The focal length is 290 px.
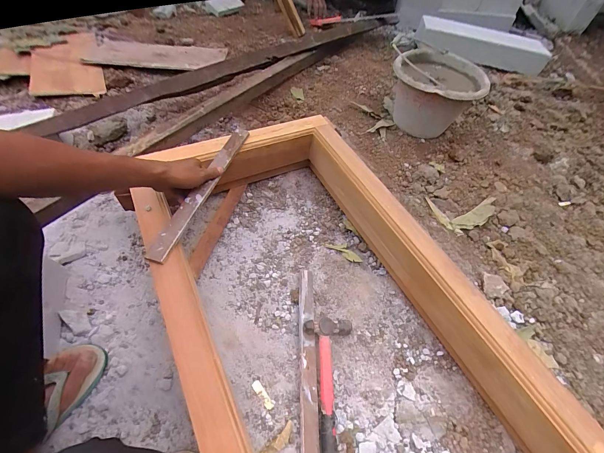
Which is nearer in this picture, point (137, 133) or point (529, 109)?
point (137, 133)

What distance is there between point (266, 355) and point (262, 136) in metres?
0.487

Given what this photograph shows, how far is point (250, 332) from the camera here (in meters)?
0.610

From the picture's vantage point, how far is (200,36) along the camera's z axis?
121.9 cm

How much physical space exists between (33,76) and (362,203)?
1225 millimetres

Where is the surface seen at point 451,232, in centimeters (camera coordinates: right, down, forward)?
(41.4, 1.7, 80.2)

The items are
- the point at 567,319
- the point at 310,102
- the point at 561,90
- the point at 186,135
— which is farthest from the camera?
the point at 561,90

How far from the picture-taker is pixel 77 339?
571 millimetres

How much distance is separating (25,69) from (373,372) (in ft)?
4.761

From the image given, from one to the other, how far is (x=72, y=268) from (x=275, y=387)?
0.519 meters

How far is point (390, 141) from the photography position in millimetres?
966

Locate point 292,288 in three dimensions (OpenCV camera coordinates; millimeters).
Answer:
(-21, 141, 655)

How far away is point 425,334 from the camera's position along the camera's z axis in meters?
0.612

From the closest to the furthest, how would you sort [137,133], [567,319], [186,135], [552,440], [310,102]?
[552,440] → [567,319] → [186,135] → [137,133] → [310,102]

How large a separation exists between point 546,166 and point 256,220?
0.939 metres

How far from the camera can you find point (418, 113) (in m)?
0.929

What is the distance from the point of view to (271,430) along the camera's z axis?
0.514m

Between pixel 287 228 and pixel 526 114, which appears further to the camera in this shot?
pixel 526 114

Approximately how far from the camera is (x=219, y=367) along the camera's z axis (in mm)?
413

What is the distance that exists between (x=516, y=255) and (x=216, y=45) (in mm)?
1268

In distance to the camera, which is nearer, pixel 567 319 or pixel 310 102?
pixel 567 319

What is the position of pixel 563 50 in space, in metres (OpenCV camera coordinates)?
(1.319, -0.889, 1.456)

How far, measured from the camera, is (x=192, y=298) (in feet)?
1.539
